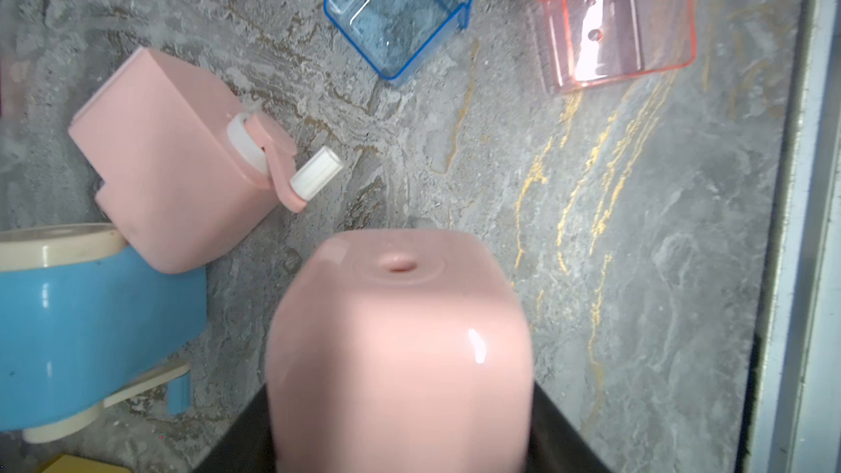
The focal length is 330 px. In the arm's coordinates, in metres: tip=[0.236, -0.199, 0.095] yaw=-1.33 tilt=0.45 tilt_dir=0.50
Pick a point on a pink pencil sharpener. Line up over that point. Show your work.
Pink pencil sharpener: pixel (398, 359)
Where the gripper would land: (404, 376)
Gap right in the image ≈ 0.003 m
Gap up in the image ≈ 0.022 m
Image right, in the arm's axes = (cos(yaw), sin(yaw)) = (cos(-1.33), sin(-1.33)) = (0.238, -0.971)
Image up, in the arm's axes = (-sin(yaw), cos(yaw)) = (0.971, 0.238)
Move = gap right × image right + gap up × image up = 0.003 × (0.238, -0.971) + 0.022 × (0.971, 0.238) = (0.022, 0.002) m
New position = tip + move = (0.236, -0.199) + (0.022, 0.002) = (0.258, -0.197) m
Length of the move = √(0.022² + 0.002²) = 0.022 m
Already lined up (within 0.02 m)? 0.022 ≥ 0.02, so no
